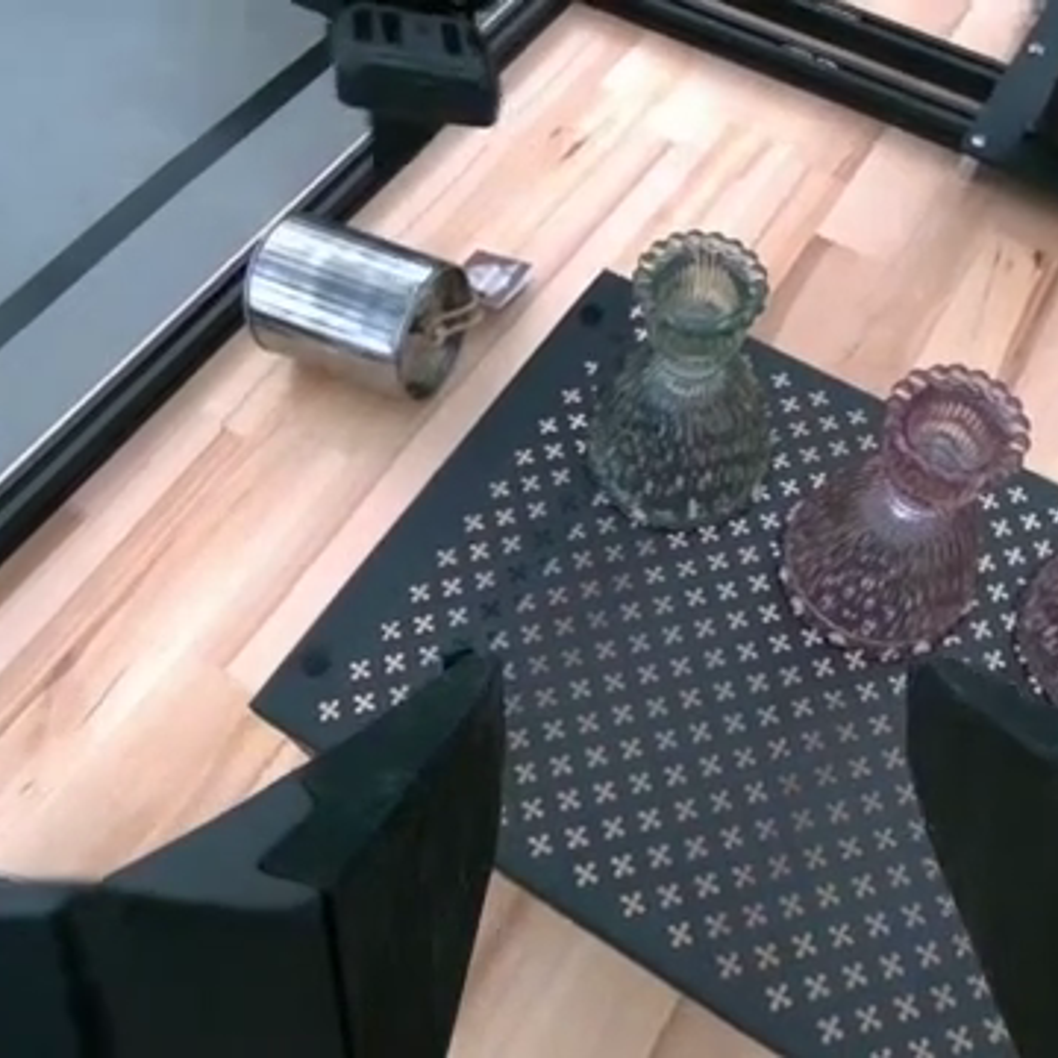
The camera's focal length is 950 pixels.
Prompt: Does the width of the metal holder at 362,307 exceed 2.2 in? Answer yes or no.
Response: yes

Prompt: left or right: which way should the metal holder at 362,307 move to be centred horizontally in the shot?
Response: right

